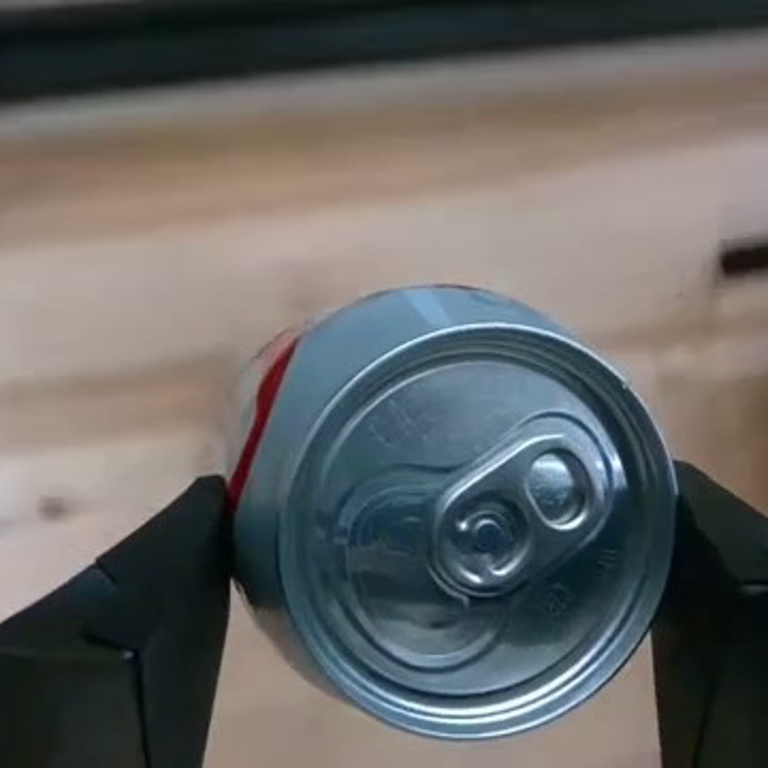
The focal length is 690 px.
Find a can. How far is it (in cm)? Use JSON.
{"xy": [451, 483], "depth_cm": 8.1}
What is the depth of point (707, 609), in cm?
6.3
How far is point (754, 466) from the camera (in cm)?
23.2
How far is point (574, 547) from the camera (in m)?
0.083
